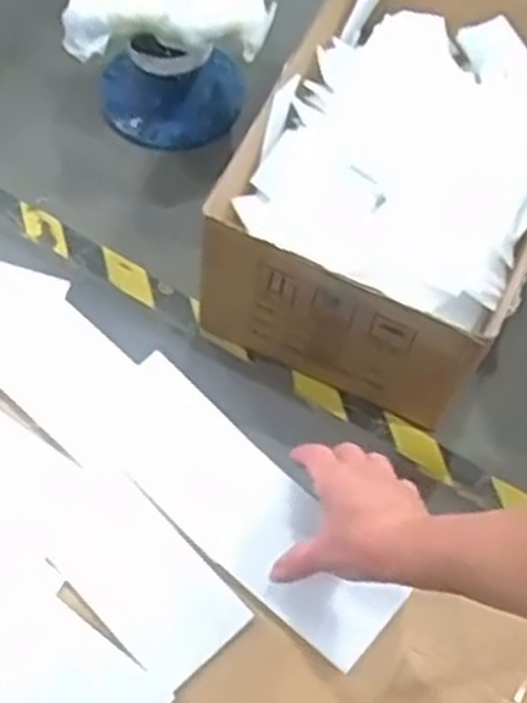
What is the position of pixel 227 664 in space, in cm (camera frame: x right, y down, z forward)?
(-2.4, 20.7, 59.6)

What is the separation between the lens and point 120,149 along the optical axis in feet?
5.011

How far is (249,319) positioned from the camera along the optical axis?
1.257 meters

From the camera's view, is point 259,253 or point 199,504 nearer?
point 199,504

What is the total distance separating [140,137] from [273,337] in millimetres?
452

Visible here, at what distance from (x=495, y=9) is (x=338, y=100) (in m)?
0.248

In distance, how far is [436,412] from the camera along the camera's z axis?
1.291 m

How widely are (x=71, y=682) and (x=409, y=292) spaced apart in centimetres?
74.6

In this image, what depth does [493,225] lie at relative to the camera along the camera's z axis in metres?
1.236

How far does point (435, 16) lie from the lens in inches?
53.20

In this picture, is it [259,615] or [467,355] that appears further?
[467,355]

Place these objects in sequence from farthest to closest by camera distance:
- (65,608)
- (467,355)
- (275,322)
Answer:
(275,322) > (467,355) > (65,608)

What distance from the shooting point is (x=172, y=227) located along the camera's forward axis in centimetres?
138.5

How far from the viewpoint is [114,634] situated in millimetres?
598

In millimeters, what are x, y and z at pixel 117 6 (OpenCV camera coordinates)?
(-192, -449, 1234)

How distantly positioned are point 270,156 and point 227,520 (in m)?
0.700

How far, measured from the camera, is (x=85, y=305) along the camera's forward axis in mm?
1380

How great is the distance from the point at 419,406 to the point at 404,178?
308mm

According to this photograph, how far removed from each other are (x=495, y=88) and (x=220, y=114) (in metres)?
0.428

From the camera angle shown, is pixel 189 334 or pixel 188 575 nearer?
pixel 188 575

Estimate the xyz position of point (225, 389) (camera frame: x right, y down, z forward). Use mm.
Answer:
(-55, 55, 1330)

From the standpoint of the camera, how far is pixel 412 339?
1.121 m

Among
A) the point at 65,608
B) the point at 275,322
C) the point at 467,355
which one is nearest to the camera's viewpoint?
the point at 65,608
